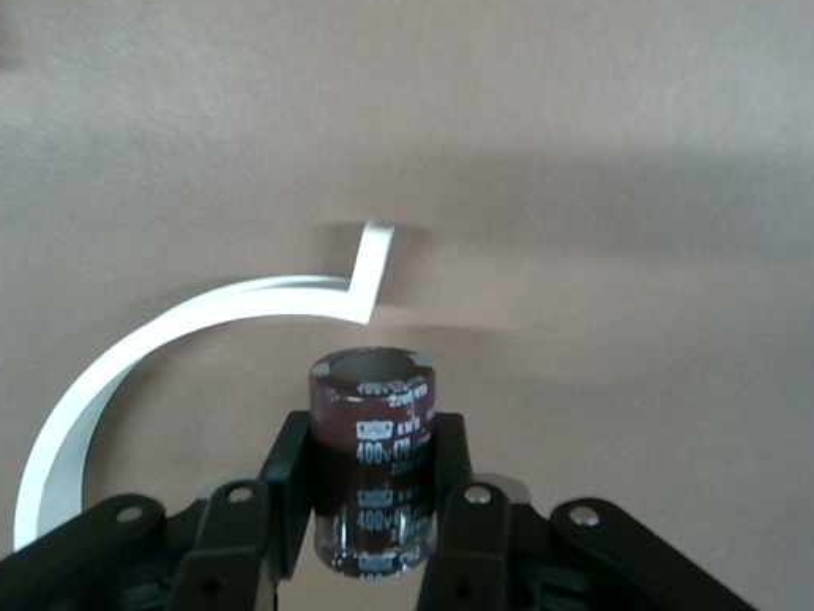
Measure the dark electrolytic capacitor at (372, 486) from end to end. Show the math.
Real size ≈ 5.2 cm
Edges: (372, 348), (372, 578)
Apparent size = 578 - 348 = 230 px
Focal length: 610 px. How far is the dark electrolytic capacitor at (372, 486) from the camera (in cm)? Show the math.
Distance = focal length * real size / apparent size = 610 * 5.2 / 230 = 13.8 cm
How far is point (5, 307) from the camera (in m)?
0.188
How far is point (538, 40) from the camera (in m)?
0.177
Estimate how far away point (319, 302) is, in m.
0.162
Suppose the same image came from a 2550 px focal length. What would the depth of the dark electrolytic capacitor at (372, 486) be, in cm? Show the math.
Distance = focal length * real size / apparent size = 2550 * 5.2 / 230 = 57.7 cm
